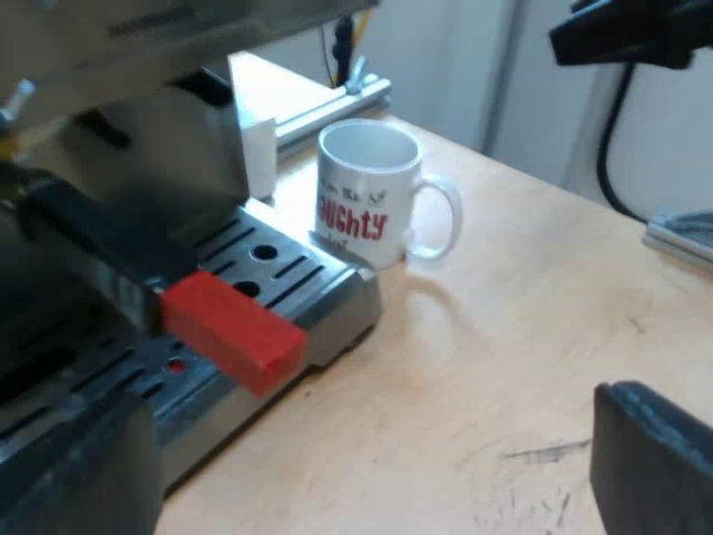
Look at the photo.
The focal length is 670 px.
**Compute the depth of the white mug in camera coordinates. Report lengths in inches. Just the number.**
19.8

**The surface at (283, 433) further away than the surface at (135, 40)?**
yes

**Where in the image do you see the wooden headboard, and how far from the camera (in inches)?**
no wooden headboard in this image

